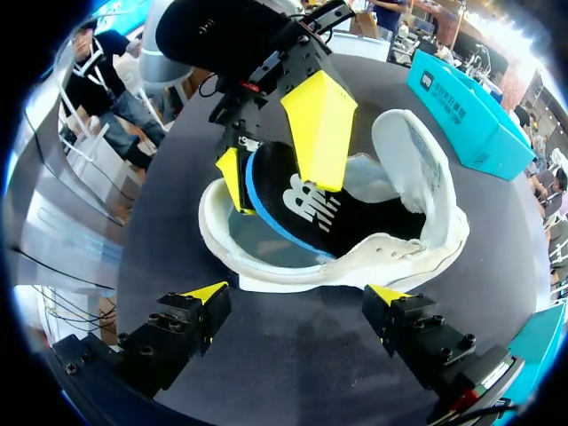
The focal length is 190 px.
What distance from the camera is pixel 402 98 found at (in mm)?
361

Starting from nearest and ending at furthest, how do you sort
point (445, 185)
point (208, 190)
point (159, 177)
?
1. point (445, 185)
2. point (208, 190)
3. point (159, 177)

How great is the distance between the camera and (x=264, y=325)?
0.578 ft

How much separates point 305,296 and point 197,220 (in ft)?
0.556

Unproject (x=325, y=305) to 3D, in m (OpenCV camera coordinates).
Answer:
(0.031, 0.094, 0.185)

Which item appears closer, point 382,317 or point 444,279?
point 382,317

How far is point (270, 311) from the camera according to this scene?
0.599 feet

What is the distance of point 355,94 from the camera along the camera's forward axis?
1.150ft

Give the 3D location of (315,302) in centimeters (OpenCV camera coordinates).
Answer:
(2.0, 9.0, 18.6)

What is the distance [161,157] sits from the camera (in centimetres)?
28.2

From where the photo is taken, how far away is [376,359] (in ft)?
0.504

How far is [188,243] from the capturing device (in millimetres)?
214

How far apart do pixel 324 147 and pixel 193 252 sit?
0.708 ft

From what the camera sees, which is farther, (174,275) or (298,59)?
(174,275)

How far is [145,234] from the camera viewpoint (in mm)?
218

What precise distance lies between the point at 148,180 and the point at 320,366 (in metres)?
0.393

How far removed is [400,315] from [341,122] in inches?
3.28

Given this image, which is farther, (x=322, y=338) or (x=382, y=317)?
(x=322, y=338)

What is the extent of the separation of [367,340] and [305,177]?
197 millimetres

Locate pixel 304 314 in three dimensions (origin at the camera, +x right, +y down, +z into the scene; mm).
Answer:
(9, 103, 181)

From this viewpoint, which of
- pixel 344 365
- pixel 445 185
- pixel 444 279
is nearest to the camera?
pixel 445 185

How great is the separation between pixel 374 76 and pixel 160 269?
2.271 feet

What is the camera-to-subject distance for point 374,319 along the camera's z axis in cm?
8.9
